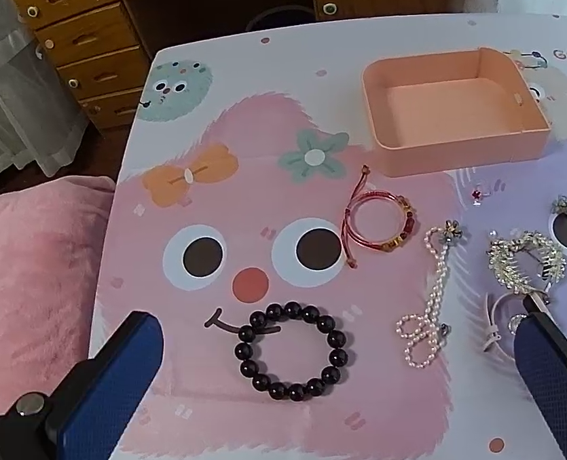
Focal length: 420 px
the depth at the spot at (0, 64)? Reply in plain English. Estimated at 97.9 centimetres.
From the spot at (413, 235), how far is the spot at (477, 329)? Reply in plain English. 10.4 centimetres or so.
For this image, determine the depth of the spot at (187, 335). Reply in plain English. Maybe 36.7 centimetres.
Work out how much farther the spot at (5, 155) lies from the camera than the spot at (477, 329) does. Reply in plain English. By about 102.5 centimetres.
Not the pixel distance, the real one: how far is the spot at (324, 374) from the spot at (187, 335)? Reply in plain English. Best guess: 12.9 centimetres.
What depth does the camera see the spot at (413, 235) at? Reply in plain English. 36.8 centimetres.
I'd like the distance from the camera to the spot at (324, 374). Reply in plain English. Maybe 32.2 centimetres.
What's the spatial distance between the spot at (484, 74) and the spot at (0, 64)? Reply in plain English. It's about 127.1 centimetres.
